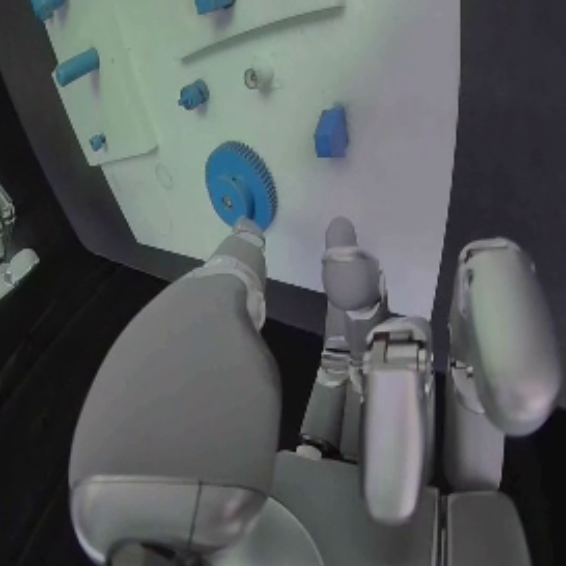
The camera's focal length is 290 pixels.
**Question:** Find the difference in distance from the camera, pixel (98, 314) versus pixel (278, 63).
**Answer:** approximately 85.0 cm

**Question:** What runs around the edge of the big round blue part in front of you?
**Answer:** Its rim is lined with a row of small, evenly spaced teeth.

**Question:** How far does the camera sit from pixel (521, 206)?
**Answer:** approximately 11.9 cm

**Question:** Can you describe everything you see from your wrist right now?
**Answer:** My grey robotic fingers reach toward a pale board that has several blue parts on it, including a large toothed wheel, an angular block and a few smaller cylinder-like pieces. There is also a small whitish part and a thin curved strip on the board. The area around the board is dark.

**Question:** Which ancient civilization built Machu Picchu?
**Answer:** The Inca

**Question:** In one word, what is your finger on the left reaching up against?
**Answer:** Gear

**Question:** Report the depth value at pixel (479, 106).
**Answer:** approximately 10.4 cm

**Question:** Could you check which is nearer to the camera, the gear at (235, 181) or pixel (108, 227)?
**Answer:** the gear at (235, 181)

